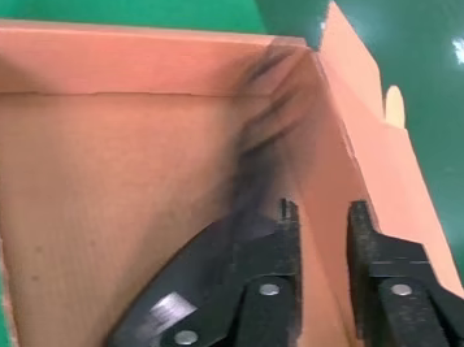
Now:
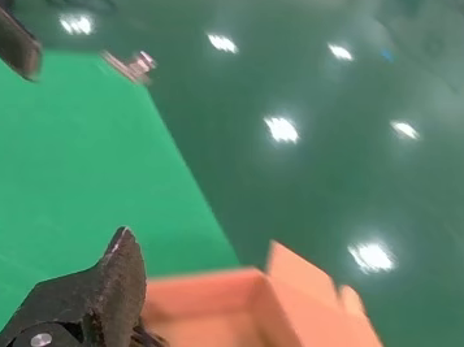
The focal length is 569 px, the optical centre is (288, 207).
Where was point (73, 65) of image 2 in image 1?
out of view
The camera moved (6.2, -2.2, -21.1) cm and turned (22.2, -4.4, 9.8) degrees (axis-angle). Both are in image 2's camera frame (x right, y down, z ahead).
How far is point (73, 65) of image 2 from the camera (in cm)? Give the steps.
Same point in image 1: out of view, so can't triangulate
Depth by eye ≈ 89.0 cm
